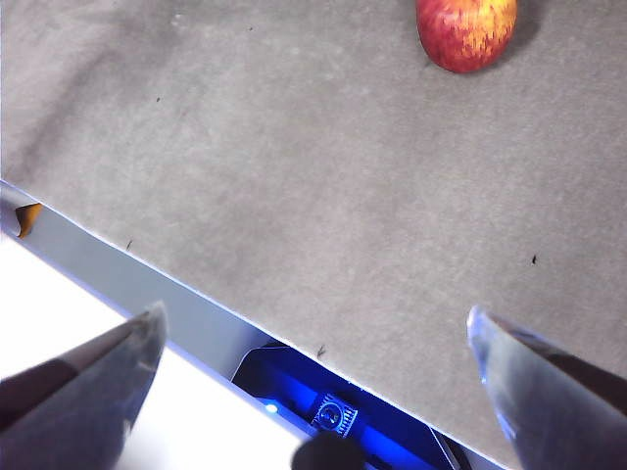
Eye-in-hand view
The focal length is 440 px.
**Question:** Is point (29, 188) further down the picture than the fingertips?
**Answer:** no

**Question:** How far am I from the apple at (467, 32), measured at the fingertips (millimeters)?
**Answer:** 261 millimeters

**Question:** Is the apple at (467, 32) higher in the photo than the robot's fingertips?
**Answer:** yes

